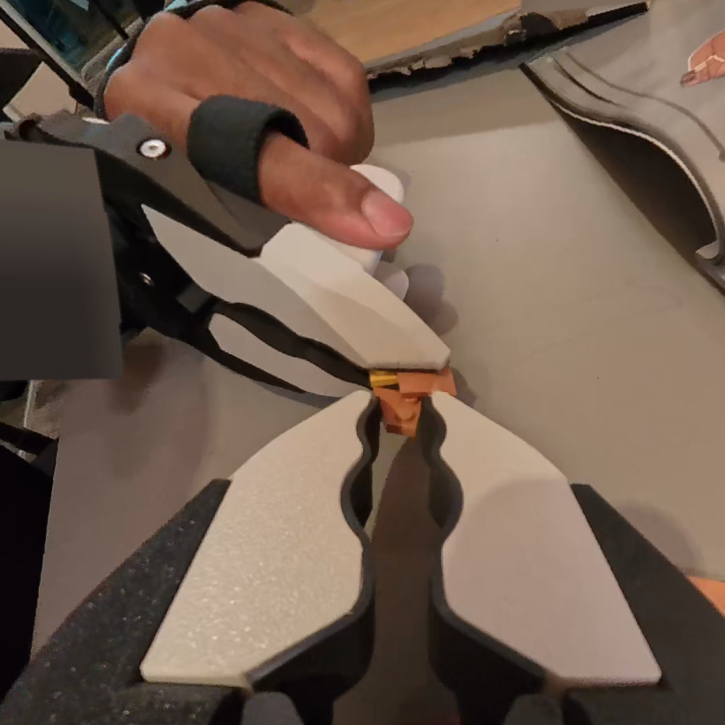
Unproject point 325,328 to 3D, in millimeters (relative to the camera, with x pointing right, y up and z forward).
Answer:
(-9, 8, 143)

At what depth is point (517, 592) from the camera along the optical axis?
6.9 centimetres

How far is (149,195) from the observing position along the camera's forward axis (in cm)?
14.6

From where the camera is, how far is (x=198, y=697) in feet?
0.188

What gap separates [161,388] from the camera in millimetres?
282

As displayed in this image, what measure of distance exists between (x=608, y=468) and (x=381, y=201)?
0.101 m

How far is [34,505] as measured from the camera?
0.976 feet

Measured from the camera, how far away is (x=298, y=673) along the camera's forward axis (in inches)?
2.44

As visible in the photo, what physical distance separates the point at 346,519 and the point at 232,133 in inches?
4.36

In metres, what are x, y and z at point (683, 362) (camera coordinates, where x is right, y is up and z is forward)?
(0.098, -0.001, 0.150)

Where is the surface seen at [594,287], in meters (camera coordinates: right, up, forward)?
(0.082, 0.025, 0.180)

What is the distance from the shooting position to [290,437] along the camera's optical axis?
0.106 m

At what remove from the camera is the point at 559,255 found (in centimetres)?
19.4

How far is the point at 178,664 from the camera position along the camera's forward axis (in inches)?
2.41

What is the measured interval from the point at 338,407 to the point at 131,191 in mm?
85
